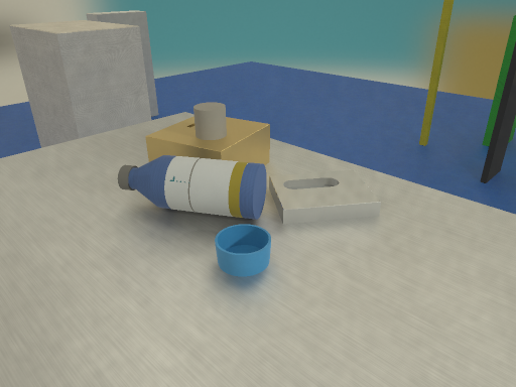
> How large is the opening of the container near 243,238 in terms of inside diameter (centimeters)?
4.9
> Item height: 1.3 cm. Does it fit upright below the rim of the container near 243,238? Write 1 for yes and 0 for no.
1
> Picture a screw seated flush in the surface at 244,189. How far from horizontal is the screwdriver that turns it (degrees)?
27
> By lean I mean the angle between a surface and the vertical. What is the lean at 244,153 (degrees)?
0
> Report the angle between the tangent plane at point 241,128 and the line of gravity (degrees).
90
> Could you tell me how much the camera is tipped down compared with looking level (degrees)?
27
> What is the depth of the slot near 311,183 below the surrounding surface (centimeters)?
1.0
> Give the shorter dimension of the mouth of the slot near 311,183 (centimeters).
2.6
